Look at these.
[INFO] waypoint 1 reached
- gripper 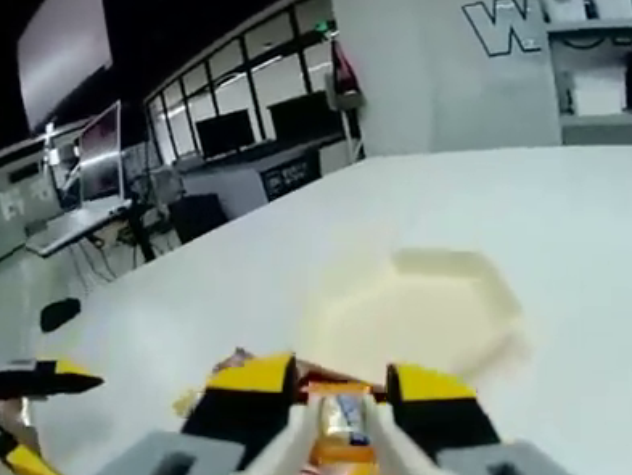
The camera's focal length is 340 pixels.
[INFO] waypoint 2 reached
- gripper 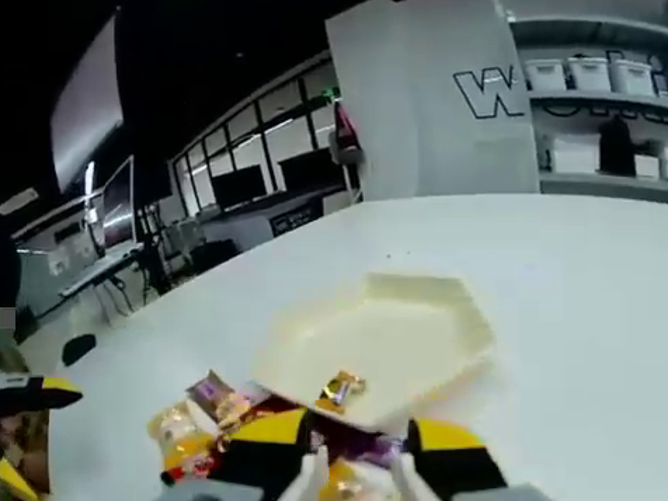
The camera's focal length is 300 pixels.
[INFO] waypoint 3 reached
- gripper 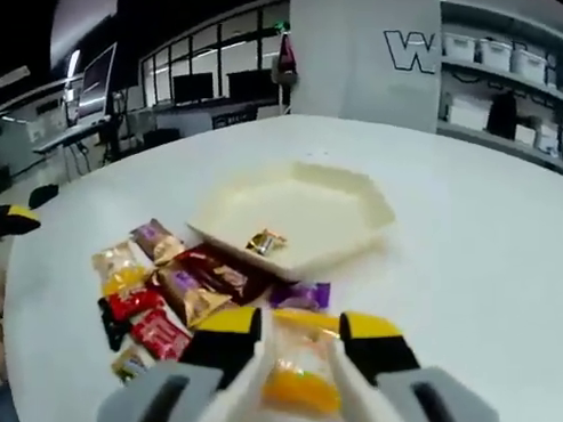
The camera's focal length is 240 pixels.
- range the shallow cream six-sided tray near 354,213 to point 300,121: 2.5 feet
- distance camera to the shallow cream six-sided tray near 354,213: 0.9 feet
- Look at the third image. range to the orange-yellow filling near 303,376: 0.3 feet
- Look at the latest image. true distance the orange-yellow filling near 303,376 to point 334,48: 8.8 feet
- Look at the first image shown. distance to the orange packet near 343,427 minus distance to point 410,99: -7.4 feet
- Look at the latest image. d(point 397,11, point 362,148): 7.8 feet
